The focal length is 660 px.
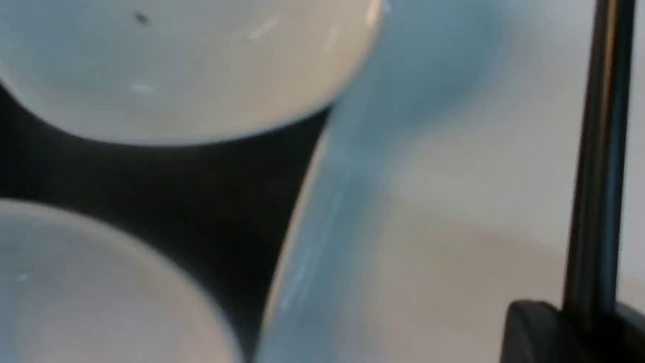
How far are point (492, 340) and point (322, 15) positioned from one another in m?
0.11

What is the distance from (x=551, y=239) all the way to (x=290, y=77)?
9.0 centimetres

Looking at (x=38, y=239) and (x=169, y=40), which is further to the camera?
(x=38, y=239)

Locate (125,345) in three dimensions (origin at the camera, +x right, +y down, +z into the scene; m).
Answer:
(-0.072, 0.060, 0.242)

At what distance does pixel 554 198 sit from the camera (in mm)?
191

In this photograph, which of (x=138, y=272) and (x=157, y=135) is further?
(x=138, y=272)

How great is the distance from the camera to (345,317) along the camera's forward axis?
0.719ft

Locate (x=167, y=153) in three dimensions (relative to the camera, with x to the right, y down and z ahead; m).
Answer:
(-0.051, -0.009, 0.216)

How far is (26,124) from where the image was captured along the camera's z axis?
224 mm

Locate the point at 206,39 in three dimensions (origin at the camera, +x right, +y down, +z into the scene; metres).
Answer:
(-0.035, -0.042, 0.198)

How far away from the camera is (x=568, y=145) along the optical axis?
0.610 feet

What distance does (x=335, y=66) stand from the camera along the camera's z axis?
171 millimetres

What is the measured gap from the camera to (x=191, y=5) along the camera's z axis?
0.645ft

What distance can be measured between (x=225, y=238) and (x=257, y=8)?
7.6 centimetres

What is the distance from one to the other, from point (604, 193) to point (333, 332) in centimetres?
12.9

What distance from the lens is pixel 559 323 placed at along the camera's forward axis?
0.10 meters

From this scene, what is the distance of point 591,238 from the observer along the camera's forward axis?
0.11 m

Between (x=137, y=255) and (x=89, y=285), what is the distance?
2.7cm

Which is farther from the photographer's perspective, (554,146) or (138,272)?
(138,272)

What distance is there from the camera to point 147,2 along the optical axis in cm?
20.0
